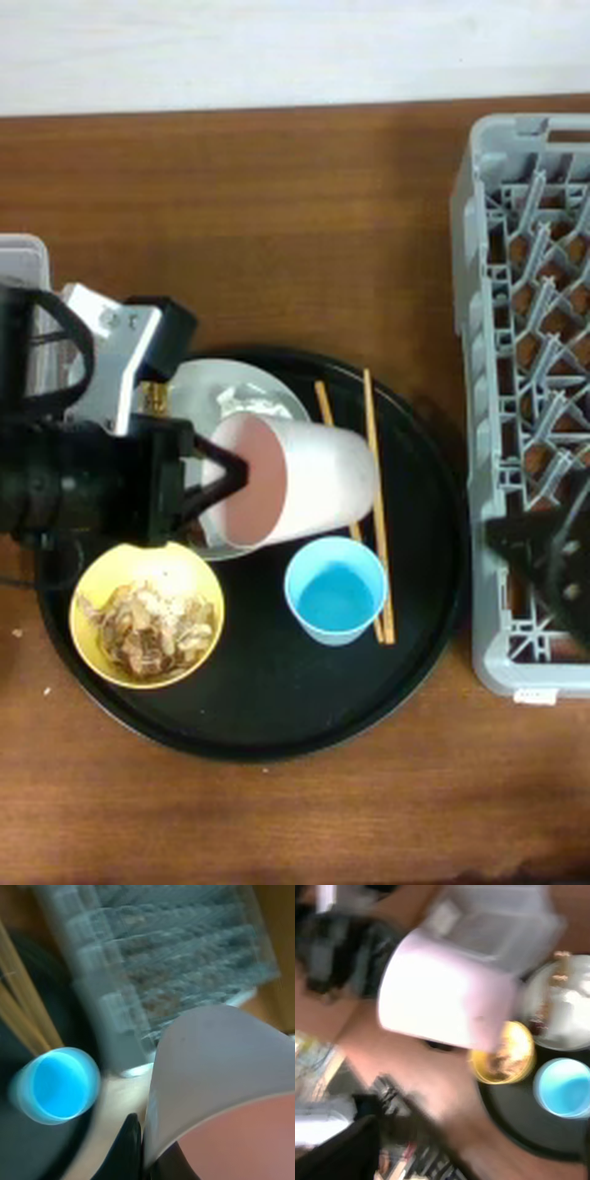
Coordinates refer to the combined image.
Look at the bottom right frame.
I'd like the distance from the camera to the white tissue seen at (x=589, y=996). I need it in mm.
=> 406
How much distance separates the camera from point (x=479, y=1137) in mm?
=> 484
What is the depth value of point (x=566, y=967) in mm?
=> 476
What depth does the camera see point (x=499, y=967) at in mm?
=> 511
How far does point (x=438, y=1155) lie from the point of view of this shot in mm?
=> 506
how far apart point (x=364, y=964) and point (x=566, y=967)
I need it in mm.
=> 393
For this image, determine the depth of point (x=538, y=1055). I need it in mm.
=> 464
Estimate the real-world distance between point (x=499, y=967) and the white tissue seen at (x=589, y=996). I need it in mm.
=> 179
